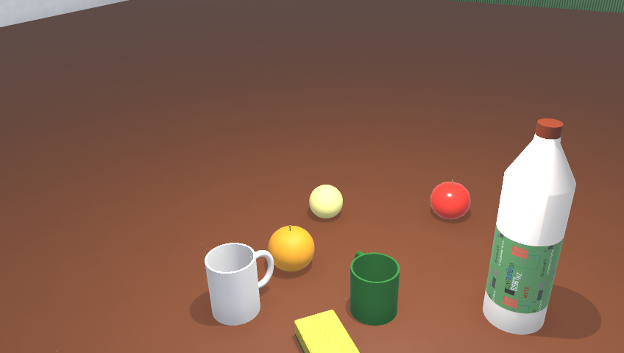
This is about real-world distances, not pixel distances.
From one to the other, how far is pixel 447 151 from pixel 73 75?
55.81 inches

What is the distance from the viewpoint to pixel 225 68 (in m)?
2.003

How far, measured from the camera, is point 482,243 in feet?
3.181

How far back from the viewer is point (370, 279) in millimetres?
841

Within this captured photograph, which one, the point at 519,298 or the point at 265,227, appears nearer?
the point at 519,298

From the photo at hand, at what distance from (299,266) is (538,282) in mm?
365

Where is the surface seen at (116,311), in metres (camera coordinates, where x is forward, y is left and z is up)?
(0.837, 0.306, -0.212)

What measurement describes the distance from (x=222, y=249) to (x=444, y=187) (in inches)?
17.69

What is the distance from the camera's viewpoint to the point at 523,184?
2.213 feet

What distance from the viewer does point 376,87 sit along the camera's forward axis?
176.1 centimetres

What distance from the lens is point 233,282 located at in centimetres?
76.5

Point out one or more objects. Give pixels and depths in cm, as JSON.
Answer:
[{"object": "ball", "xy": [326, 201], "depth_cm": 101.8}, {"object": "bottle", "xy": [529, 232], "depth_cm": 69.2}, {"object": "mug", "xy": [237, 285], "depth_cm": 76.9}]

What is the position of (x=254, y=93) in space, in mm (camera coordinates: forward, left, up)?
(1741, 186, 273)

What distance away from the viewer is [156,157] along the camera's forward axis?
1.328 meters

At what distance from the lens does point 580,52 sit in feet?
6.754

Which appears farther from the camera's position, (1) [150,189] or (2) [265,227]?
(1) [150,189]

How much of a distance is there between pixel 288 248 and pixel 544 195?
39.9cm

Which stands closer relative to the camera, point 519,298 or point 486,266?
point 519,298
